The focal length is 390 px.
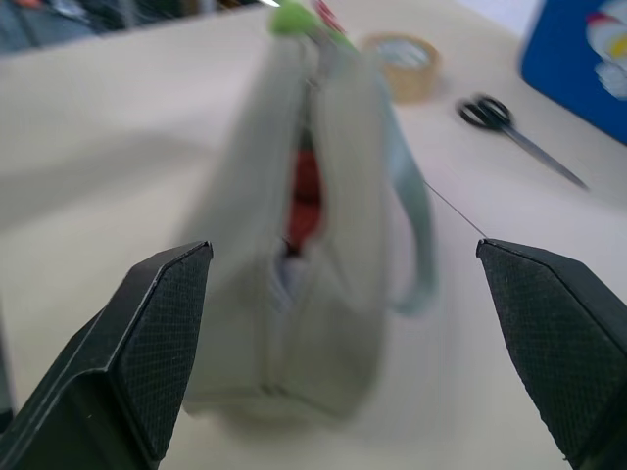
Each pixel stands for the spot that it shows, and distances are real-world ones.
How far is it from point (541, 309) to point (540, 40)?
0.547m

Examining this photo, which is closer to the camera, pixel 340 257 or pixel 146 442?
pixel 146 442

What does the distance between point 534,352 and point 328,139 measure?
0.147 m

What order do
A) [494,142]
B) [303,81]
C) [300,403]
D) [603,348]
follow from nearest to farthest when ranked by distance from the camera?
1. [603,348]
2. [300,403]
3. [303,81]
4. [494,142]

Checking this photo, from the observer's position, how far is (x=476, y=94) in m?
0.503

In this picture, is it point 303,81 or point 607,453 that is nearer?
point 607,453

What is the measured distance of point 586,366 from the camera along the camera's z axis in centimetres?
6.3

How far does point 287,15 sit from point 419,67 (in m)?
0.245

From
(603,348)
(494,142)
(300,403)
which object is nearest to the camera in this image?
(603,348)

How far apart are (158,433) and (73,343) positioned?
0.86 inches

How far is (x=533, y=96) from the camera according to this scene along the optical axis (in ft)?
1.655

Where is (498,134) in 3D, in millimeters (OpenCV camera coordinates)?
(225, -117, 451)

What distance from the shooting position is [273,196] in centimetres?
18.2

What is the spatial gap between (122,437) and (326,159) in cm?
15.5

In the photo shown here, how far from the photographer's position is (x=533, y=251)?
83mm

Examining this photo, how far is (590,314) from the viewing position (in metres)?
0.063

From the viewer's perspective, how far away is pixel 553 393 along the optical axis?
0.234 ft

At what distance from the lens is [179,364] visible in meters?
0.077

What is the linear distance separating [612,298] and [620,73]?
501 mm

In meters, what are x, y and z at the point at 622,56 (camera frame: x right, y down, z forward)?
(0.345, -0.194, 0.418)

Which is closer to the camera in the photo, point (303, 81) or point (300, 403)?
point (300, 403)

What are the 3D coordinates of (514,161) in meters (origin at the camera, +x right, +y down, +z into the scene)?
(0.229, -0.080, 0.423)

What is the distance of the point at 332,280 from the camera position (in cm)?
15.7
